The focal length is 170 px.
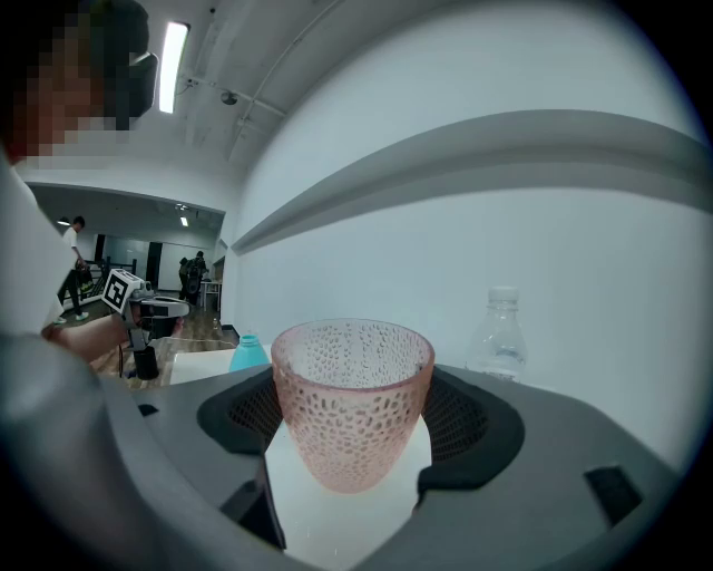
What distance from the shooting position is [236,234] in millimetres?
2137

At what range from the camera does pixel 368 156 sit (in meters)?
0.557

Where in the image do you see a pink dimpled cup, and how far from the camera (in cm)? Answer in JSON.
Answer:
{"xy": [352, 400], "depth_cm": 5.1}

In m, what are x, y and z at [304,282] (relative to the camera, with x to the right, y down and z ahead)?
(-0.320, -0.010, 1.039)

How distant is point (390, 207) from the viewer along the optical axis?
653mm

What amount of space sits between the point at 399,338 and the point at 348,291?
27.11 inches

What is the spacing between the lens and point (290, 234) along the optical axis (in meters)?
1.240

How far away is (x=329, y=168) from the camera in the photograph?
709 mm

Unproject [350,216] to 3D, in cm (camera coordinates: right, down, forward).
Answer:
(-2.5, -33.9, 81.1)

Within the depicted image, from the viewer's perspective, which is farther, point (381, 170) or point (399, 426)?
point (381, 170)

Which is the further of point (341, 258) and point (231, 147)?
point (231, 147)

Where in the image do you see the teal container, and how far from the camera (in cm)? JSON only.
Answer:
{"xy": [251, 352], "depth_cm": 19.6}

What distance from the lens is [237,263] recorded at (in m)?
2.491

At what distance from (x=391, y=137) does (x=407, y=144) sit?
6.5 centimetres

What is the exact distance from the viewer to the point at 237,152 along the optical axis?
7.372ft

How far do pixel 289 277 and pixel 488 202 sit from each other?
1.204 m

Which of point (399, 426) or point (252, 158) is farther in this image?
point (252, 158)

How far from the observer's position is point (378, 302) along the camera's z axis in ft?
2.181

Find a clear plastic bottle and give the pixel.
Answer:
(497, 334)

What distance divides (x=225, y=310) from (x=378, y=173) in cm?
306.6
